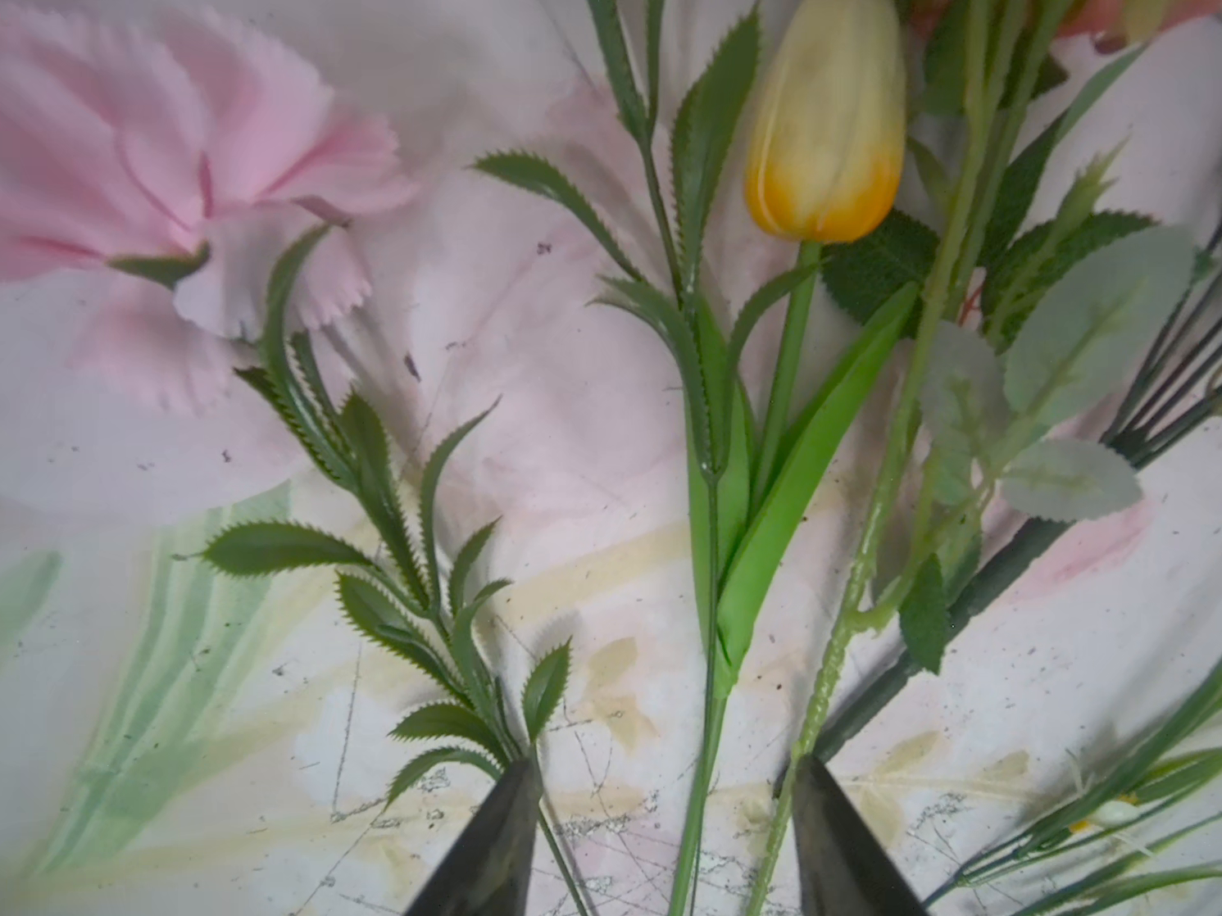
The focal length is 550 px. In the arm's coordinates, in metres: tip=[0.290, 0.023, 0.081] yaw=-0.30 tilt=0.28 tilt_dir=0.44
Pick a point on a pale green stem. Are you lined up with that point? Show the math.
Pale green stem: pixel (868, 546)
Spot straight below the gripper: (615, 598)
Error right in the picture: about 0.063 m
Error up in the picture: about 0.020 m
Picture right, in the arm's axes = (cos(yaw), sin(yaw)) = (cos(-0.30), sin(-0.30)) = (0.955, -0.296)
Picture up, in the arm's axes = (-sin(yaw), cos(yaw)) = (0.296, 0.955)
Move = error right * picture right + error up * picture up = 0.063 * (0.955, -0.296) + 0.020 * (0.296, 0.955) = (0.066, 0.000) m
Target = tip + move = (0.290, 0.023) + (0.066, 0.000) = (0.356, 0.023) m
Length of the move = sqrt(0.066^2 + 0.000^2) = 0.066 m
Lined up (within 0.02 m)? 0.066 >= 0.02, so no
